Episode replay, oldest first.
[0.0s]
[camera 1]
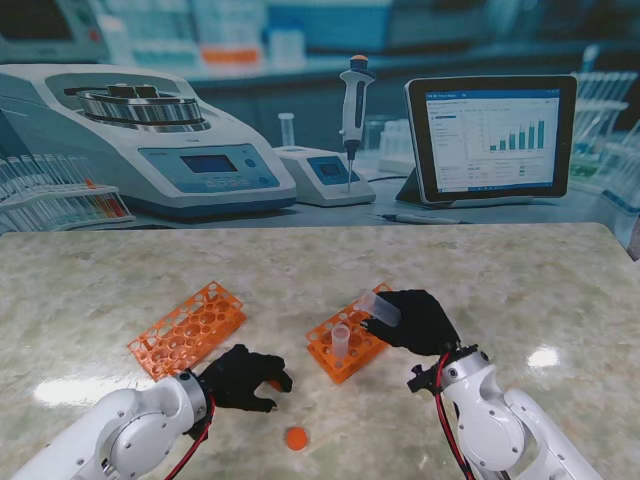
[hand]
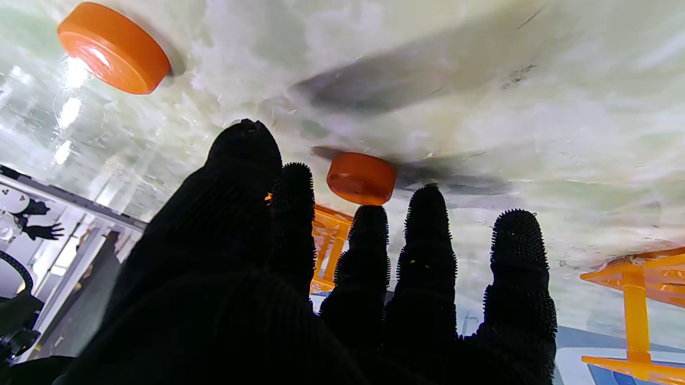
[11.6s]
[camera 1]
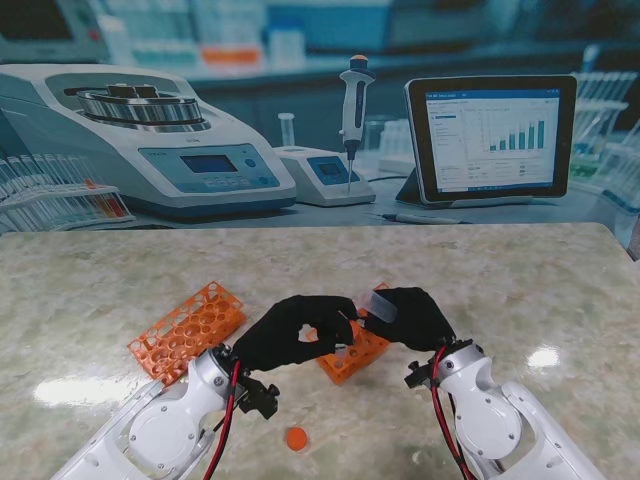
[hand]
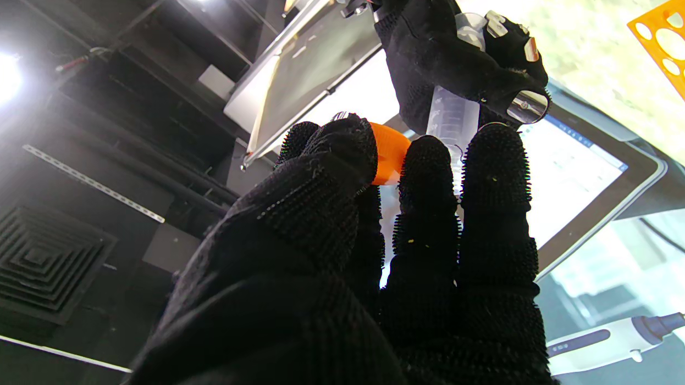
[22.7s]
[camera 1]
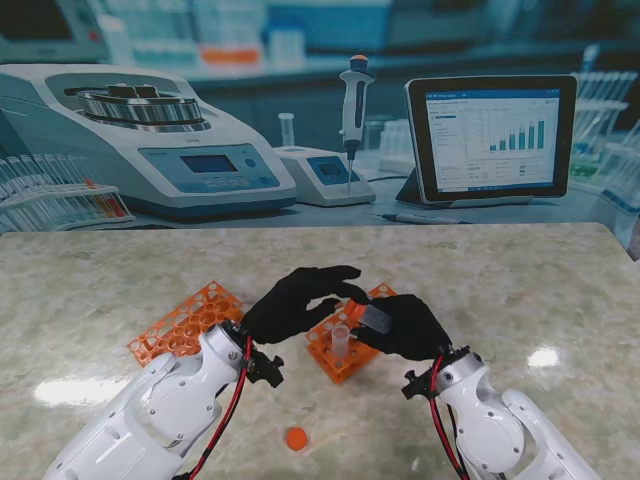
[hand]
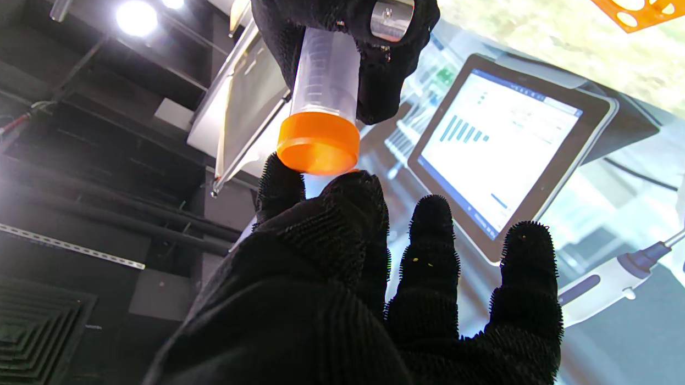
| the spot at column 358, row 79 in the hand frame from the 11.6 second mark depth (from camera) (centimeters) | 137 |
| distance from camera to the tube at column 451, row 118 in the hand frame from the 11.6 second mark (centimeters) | 15 |
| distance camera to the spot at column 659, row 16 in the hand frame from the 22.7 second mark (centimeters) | 20 |
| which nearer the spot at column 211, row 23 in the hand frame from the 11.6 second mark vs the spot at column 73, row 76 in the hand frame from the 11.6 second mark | spot at column 73, row 76 in the hand frame from the 11.6 second mark |
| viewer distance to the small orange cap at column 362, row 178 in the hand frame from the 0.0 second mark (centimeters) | 14 |
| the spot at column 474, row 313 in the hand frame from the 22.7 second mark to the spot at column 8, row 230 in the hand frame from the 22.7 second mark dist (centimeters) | 246 |
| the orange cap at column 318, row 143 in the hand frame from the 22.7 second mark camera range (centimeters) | 11 |
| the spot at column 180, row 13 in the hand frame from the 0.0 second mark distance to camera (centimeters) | 10 |
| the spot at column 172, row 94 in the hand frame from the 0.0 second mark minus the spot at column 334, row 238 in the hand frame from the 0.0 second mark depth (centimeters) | -12 |
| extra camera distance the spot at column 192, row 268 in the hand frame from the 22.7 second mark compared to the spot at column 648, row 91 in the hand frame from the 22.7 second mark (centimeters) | 192 |
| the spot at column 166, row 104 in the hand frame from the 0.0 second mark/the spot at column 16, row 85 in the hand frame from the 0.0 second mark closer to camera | spot at column 166, row 104 in the hand frame from the 0.0 second mark |
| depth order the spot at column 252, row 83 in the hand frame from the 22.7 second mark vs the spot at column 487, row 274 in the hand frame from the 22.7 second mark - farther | spot at column 252, row 83 in the hand frame from the 22.7 second mark |
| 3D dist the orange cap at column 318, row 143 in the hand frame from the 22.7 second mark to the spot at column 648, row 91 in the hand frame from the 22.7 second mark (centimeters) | 51 |
